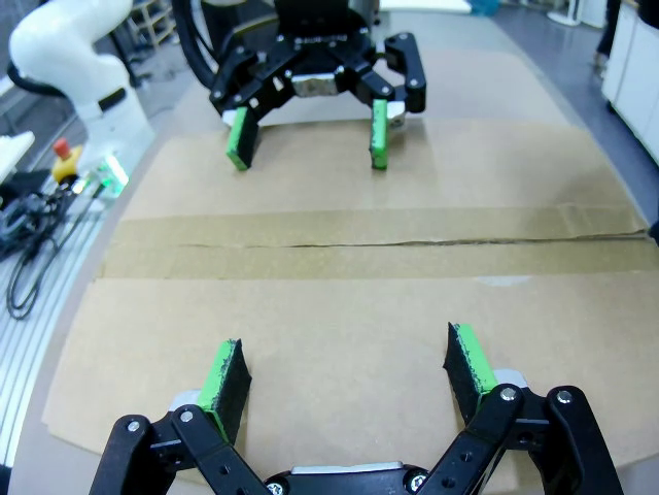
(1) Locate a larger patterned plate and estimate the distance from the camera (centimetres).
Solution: I can't find the larger patterned plate in this picture.
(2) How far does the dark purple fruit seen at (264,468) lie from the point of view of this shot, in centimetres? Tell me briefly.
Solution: I can't find the dark purple fruit in this picture.
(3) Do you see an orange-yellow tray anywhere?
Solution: no
